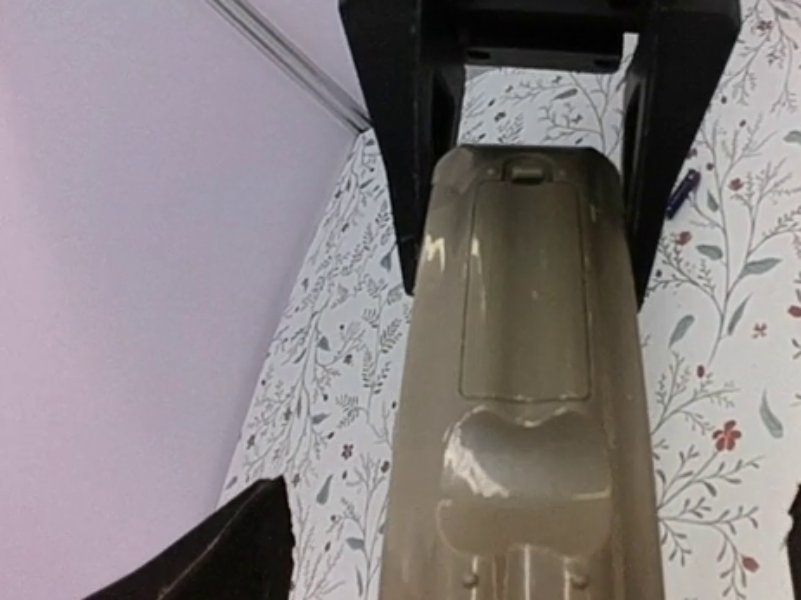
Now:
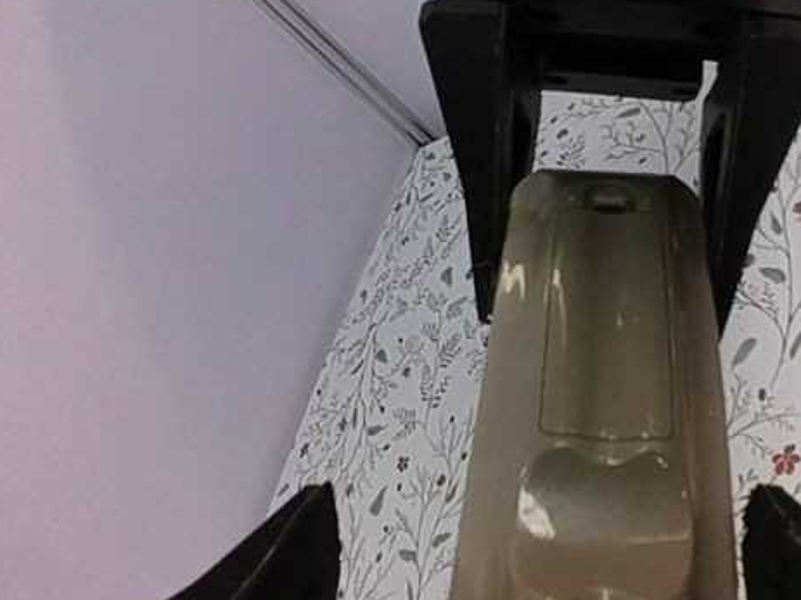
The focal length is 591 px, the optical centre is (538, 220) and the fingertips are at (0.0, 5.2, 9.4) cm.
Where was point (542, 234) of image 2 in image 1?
[461, 207]
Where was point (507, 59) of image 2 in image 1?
[424, 37]
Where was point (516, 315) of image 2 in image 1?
[437, 285]
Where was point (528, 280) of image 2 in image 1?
[448, 252]
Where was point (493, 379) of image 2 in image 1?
[416, 348]
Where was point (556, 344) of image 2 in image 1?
[475, 312]
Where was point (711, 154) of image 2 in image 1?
[630, 126]
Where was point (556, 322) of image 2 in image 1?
[475, 291]
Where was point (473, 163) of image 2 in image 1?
[392, 139]
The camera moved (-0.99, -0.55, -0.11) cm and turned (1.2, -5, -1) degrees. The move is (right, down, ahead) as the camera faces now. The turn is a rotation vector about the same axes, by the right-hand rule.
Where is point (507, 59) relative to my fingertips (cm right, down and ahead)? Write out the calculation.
Same point in image 1: (424, 37)
Lens distortion: too large to triangulate
Depth by eye ≈ 13.2 cm
Right of the camera = (x - centre x) × depth / focal length = (507 - 538) × 13.2 / 591 = -0.7 cm
Down from the camera = (y - centre y) × depth / focal length = (59 - 220) × 13.2 / 591 = -3.6 cm
From the fingertips = (right, down, depth) - fingertips = (-0.7, -3.6, 13.2) - (0.0, 5.2, 9.4) = (-0.7, -8.8, 3.8) cm
Between the fingers? no
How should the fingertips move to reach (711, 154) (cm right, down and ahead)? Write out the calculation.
Same point in image 1: (630, 126)
Lens distortion: too large to triangulate
Depth by eye ≈ 14.6 cm
Right of the camera = (x - centre x) × depth / focal length = (711 - 538) × 14.6 / 591 = 4.3 cm
Down from the camera = (y - centre y) × depth / focal length = (154 - 220) × 14.6 / 591 = -1.6 cm
From the fingertips = (right, down, depth) - fingertips = (4.3, -1.6, 14.6) - (0.0, 5.2, 9.4) = (4.3, -6.8, 5.2) cm
Between the fingers? no
